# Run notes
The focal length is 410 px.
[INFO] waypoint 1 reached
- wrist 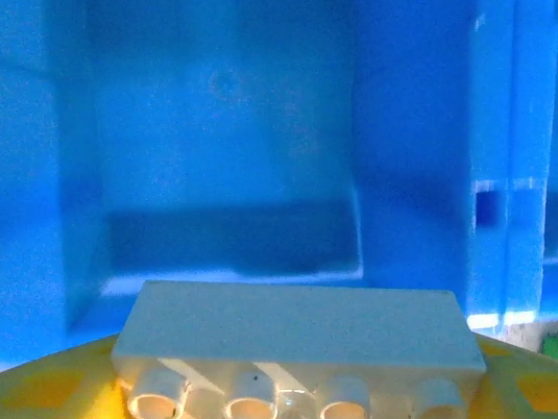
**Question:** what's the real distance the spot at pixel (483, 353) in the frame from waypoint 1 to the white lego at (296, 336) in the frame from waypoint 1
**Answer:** 0.036 metres

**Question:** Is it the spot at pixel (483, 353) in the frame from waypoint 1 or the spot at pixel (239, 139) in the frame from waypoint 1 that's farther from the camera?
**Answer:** the spot at pixel (239, 139) in the frame from waypoint 1

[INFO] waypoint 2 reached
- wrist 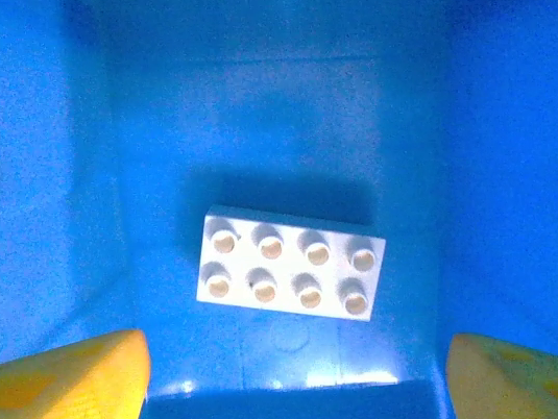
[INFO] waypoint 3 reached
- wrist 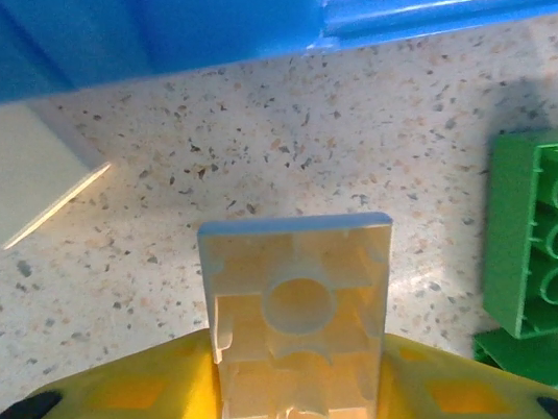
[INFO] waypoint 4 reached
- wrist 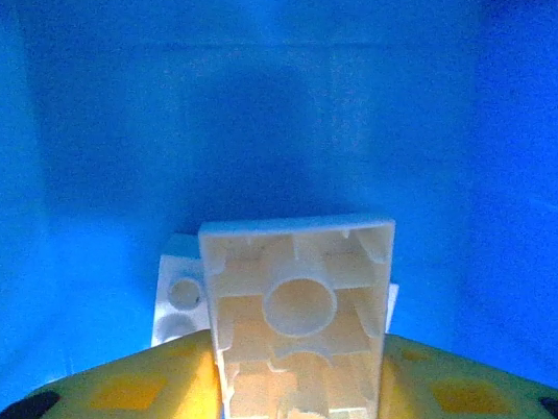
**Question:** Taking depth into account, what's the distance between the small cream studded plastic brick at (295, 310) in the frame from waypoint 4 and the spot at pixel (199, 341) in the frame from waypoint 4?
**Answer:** 0.021 metres

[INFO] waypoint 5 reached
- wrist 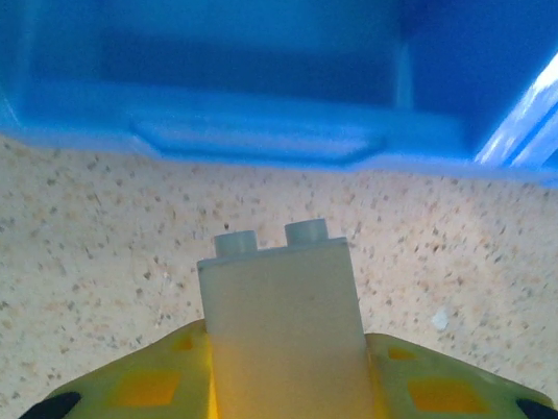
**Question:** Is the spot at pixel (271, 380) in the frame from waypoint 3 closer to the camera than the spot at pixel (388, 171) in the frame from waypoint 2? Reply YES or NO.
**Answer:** YES

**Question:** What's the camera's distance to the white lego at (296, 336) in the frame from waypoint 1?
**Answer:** 0.069 metres

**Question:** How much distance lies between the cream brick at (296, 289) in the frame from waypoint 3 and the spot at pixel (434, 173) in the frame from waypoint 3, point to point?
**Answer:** 0.075 metres

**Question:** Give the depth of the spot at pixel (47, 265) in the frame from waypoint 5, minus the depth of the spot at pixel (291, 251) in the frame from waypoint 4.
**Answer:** 0.081 metres

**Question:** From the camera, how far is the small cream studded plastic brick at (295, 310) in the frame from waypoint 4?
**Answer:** 0.079 metres

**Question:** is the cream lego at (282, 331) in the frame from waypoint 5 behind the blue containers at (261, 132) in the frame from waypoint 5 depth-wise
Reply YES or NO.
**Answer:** NO

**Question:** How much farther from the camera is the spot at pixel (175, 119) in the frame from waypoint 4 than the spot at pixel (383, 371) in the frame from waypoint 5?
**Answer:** 0.042 metres

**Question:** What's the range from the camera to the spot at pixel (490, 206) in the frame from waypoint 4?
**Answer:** 0.113 metres

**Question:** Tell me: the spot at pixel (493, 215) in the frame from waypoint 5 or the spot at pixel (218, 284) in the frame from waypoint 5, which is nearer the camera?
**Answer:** the spot at pixel (218, 284) in the frame from waypoint 5

